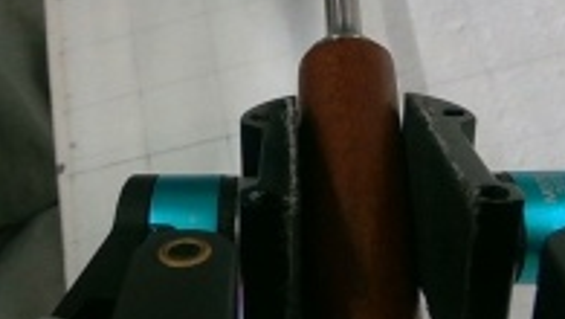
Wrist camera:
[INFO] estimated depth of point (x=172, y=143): 178 millimeters
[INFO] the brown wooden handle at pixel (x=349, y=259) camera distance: 84 millimeters
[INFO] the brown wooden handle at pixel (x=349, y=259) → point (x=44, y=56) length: 237 millimeters
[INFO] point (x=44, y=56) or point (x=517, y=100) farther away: point (x=44, y=56)
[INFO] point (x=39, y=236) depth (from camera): 291 millimeters
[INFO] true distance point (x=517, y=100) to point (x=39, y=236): 221 millimeters
